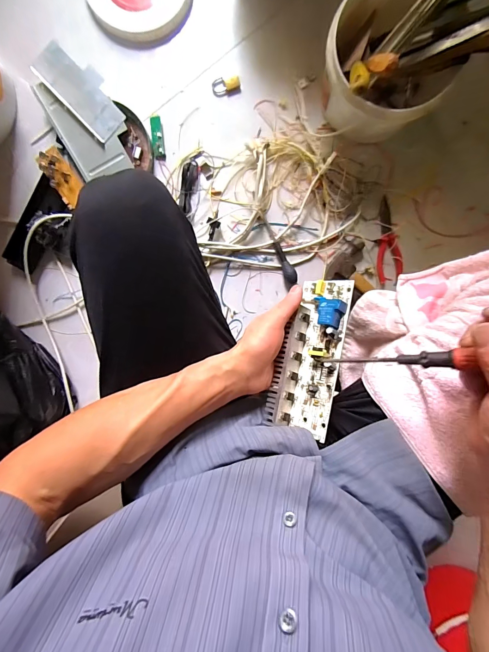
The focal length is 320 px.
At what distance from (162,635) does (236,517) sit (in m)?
0.096

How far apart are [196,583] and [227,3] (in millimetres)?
989

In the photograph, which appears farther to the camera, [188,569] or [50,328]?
[50,328]

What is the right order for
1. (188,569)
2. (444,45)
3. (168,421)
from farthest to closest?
(444,45)
(168,421)
(188,569)

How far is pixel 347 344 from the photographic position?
54.9 cm

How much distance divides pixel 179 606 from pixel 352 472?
223mm

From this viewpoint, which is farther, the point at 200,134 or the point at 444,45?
the point at 200,134

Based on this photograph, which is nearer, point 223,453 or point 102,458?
point 102,458

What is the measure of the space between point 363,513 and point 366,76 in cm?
62.4

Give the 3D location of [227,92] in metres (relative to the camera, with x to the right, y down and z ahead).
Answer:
(-0.037, -0.502, 0.682)

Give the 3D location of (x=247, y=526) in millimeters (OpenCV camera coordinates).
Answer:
(2, 158, 249)

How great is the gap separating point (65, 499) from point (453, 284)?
0.495m

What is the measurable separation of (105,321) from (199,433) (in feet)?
0.552

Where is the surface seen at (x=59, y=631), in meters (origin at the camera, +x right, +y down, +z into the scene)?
(-0.096, 0.159, 0.165)

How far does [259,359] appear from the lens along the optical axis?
1.176ft

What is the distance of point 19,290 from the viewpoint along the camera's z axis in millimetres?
813

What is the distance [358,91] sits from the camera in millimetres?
513

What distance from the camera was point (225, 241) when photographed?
722 mm

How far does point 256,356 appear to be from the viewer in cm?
35.6

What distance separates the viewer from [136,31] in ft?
2.133

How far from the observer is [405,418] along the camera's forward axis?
0.363m

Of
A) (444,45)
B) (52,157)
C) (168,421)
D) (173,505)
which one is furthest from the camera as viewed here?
(52,157)

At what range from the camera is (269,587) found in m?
0.193
